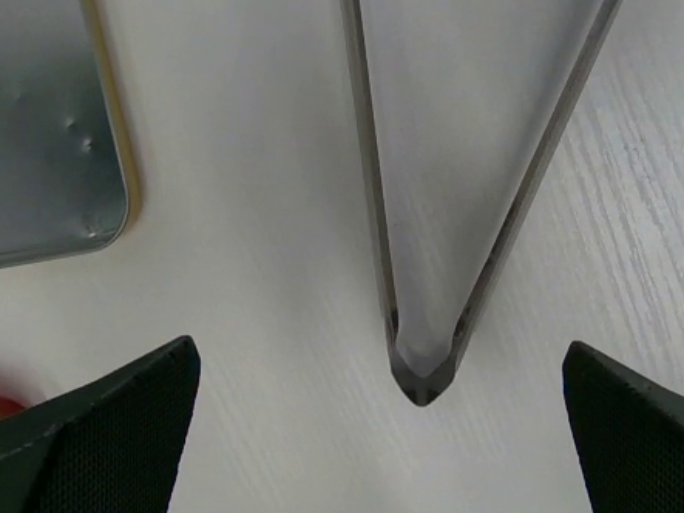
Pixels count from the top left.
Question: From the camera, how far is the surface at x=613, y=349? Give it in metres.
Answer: 0.215

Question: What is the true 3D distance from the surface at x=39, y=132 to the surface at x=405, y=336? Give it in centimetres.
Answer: 16.1

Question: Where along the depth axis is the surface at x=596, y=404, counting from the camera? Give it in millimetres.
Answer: 125

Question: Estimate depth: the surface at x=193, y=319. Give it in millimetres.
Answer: 246

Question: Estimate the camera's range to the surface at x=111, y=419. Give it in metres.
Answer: 0.107

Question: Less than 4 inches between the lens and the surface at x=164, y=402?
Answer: No

